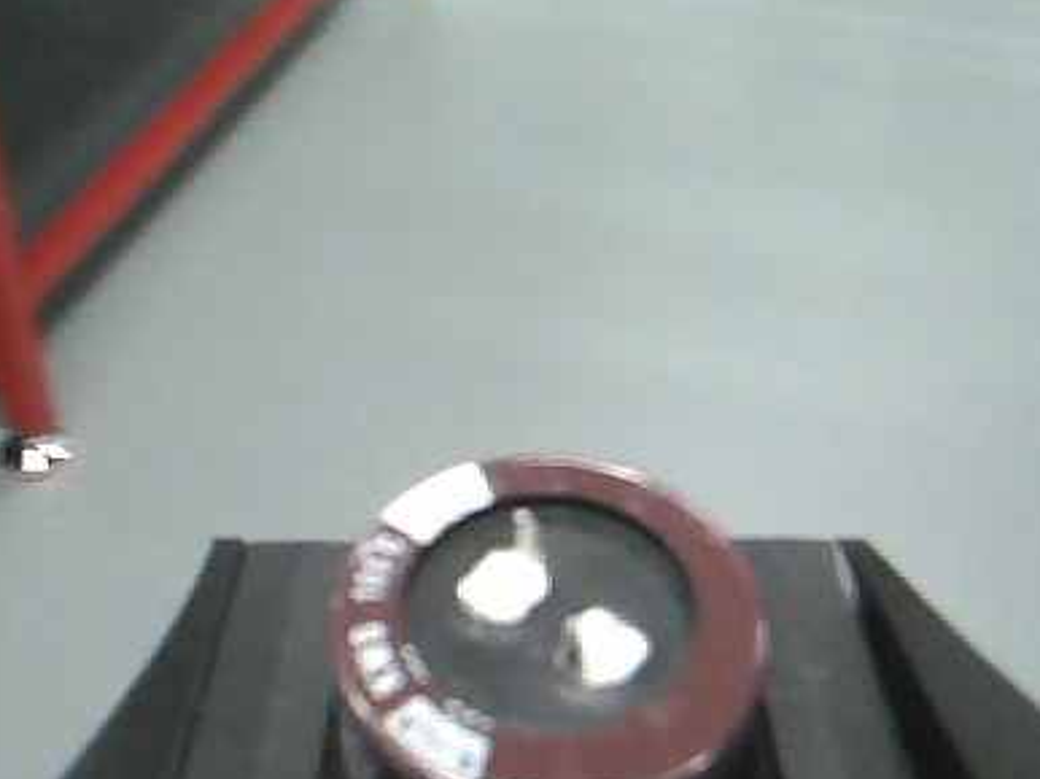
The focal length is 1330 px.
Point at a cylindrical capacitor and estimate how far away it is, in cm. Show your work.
Position in the image: (553, 634)
Edge pixels: (343, 711), (753, 711)
Size in pixels = 753 − 343 = 410 px
Physical size ≈ 3.0 cm
Depth = focal length × physical size ÷ size in pixels = 1330 × 3.0 ÷ 410 = 9.7 cm
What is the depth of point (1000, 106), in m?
2.372
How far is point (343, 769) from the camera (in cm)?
9.9
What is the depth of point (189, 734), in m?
0.100
